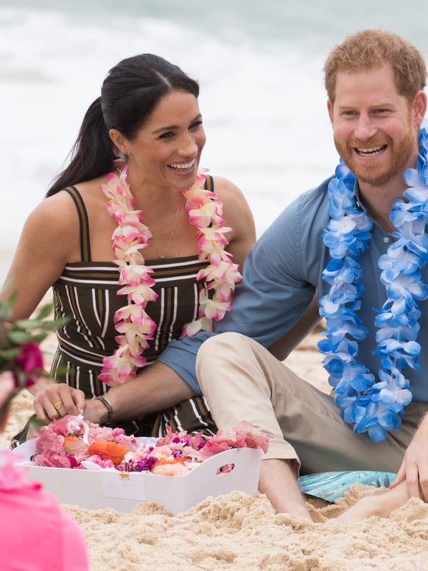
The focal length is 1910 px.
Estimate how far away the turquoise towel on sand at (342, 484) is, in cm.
733.2
